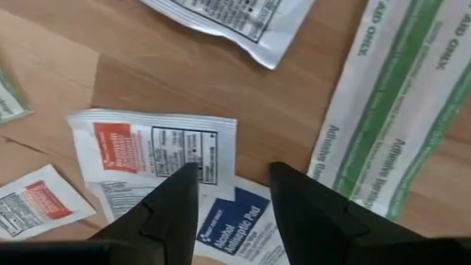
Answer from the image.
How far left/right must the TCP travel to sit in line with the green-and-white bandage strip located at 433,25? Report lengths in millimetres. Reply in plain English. Measured left/right from the fingertips, the green-and-white bandage strip located at 433,25 sits 47 mm to the right.
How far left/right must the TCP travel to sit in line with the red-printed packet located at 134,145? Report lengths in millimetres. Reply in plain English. Measured left/right from the fingertips, the red-printed packet located at 134,145 sits 40 mm to the left.
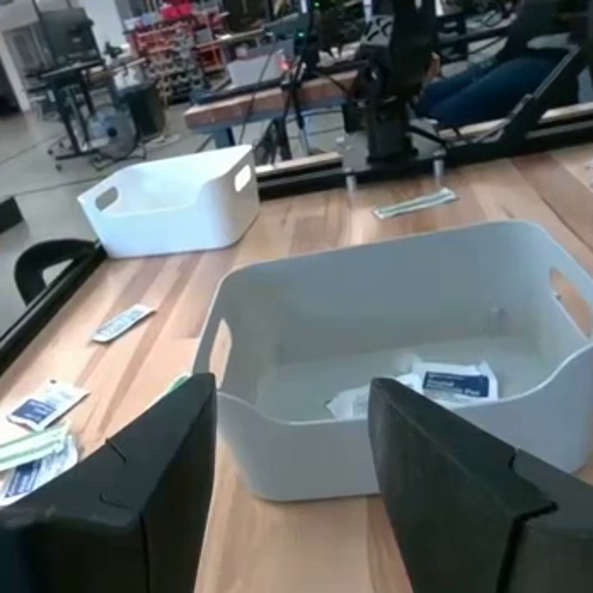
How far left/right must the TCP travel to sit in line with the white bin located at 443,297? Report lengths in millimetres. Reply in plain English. Measured left/right from the fingertips, the white bin located at 443,297 sits 115 mm to the right.
